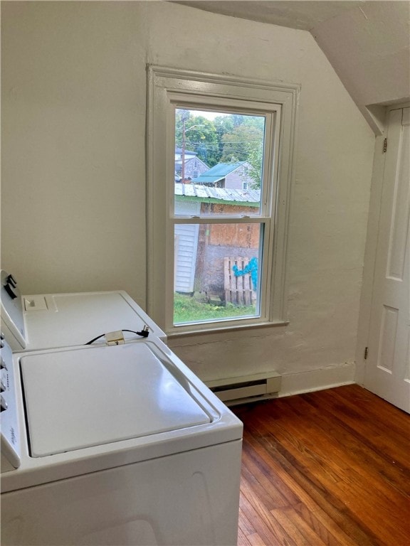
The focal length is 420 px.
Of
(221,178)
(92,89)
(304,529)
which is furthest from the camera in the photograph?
(221,178)

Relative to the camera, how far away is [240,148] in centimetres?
258

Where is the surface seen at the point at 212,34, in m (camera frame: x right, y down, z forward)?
(0.04, -1.31, 2.33)

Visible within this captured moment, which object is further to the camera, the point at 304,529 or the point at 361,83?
the point at 361,83

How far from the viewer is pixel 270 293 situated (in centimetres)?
280

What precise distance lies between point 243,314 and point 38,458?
2066 mm

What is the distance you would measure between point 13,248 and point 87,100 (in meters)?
0.82

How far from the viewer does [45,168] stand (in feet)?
6.89

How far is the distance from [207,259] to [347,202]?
1065 millimetres

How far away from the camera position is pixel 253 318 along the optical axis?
9.23ft

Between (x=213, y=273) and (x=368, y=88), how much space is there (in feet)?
4.87

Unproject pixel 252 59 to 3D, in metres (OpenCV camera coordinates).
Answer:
(0.27, -1.23, 2.45)

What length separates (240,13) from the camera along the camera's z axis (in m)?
2.32

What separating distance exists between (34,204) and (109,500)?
63.7 inches

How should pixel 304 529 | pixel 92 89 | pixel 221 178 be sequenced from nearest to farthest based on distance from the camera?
1. pixel 304 529
2. pixel 92 89
3. pixel 221 178

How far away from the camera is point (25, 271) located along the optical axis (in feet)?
7.00

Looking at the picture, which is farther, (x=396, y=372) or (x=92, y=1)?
(x=396, y=372)

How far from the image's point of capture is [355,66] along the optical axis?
254 centimetres

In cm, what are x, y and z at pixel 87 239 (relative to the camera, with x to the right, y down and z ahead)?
(-62, -18, 225)

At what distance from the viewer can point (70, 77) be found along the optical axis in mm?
2068

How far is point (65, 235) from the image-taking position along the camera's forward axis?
2.19m

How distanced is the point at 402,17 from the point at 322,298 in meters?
1.69

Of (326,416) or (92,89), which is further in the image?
(326,416)
